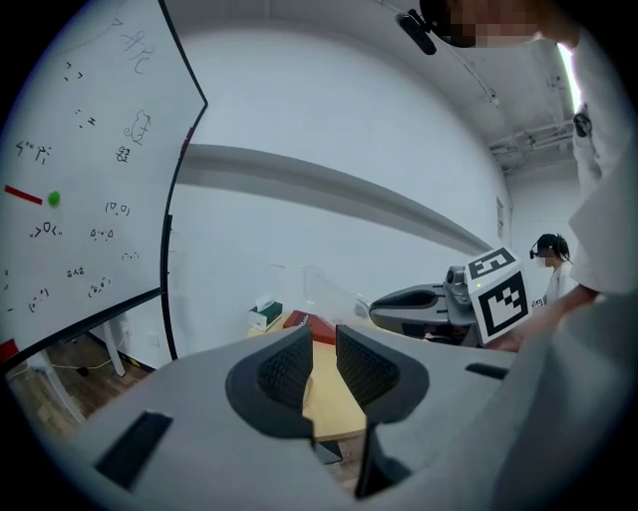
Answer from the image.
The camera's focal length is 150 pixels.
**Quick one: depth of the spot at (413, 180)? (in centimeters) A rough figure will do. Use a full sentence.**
The spot at (413, 180) lies at roughly 73 cm from the camera.

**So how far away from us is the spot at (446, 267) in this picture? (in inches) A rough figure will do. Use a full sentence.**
The camera sees the spot at (446, 267) at a depth of 43 in.

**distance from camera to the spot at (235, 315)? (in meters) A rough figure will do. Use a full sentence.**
The distance between the lens and the spot at (235, 315) is 0.71 m.

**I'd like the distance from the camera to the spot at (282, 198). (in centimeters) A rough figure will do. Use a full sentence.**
Looking through the camera, the spot at (282, 198) is about 72 cm away.

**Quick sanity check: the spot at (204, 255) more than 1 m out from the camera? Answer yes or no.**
no

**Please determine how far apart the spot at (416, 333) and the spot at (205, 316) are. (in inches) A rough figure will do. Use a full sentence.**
The vector from the spot at (416, 333) to the spot at (205, 316) has a length of 37 in.

